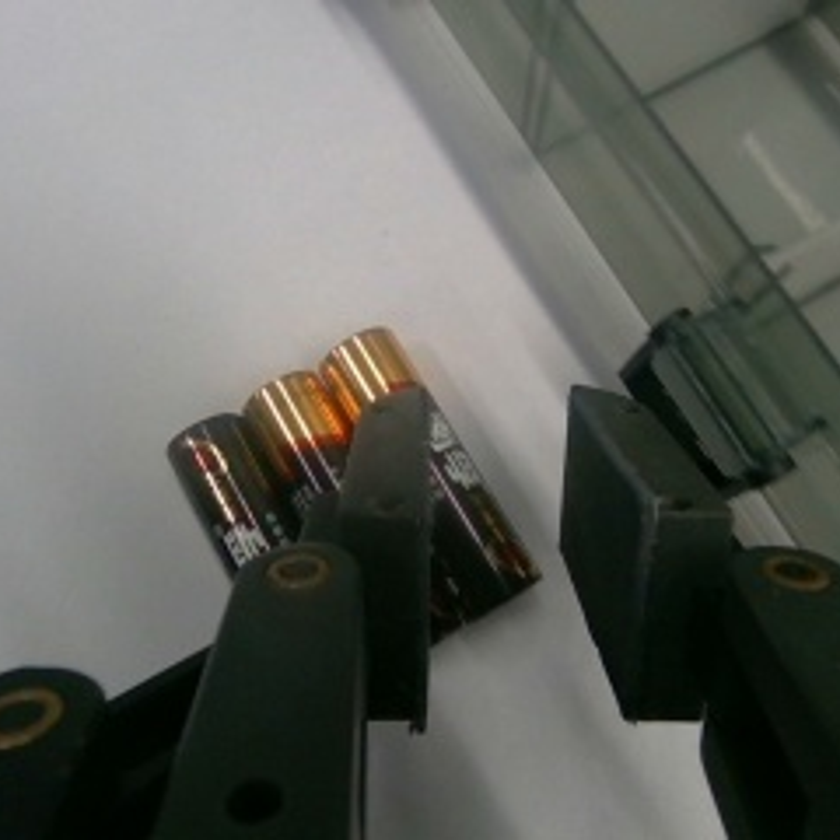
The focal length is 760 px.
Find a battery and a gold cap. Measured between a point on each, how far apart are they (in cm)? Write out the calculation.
Battery: pixel (225, 477), depth ~ 11.9 cm
Gold cap: pixel (365, 369), depth ~ 12.3 cm
Gap in the image plane ~ 2.8 cm
Depth gap = 12.3 - 11.9 = 0.4 cm
Total distance = sqrt(gap in the image plane**2 + depth gap**2) = sqrt(2.8**2 + 0.4**2) = 2.8 cm
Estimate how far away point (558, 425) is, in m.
0.133
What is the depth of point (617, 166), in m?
0.107
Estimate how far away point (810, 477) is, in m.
0.102
